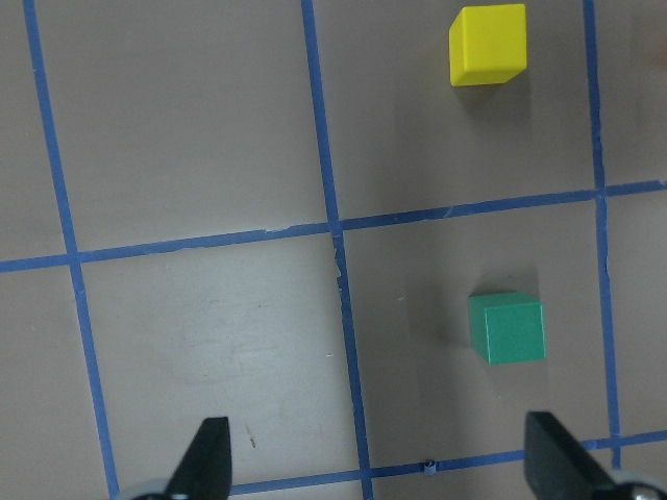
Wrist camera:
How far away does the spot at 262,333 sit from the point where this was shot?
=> About 0.446 meters.
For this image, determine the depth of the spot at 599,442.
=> About 0.460 meters.
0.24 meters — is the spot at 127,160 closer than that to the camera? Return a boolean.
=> False
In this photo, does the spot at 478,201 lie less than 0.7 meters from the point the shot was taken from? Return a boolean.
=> True
